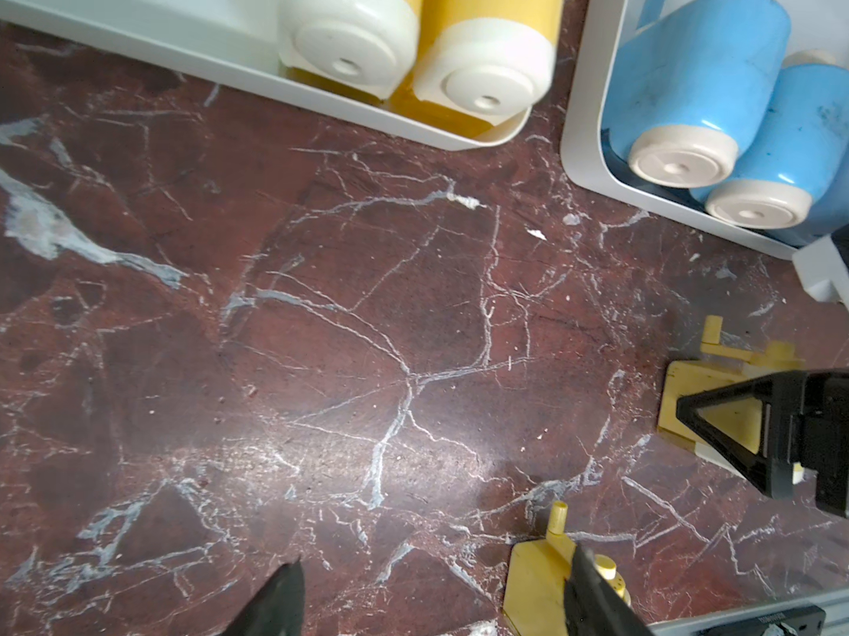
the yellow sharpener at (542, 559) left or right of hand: right
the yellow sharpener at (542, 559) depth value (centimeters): 27
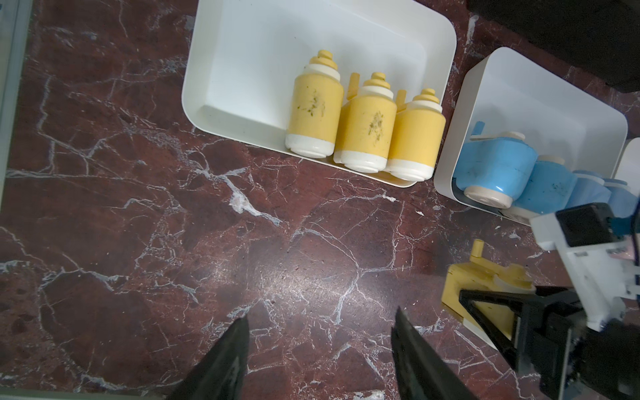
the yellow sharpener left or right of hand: right
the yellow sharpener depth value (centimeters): 26
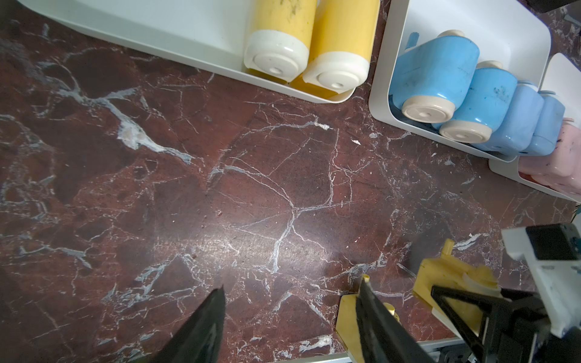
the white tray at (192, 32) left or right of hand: left
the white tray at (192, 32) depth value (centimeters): 19
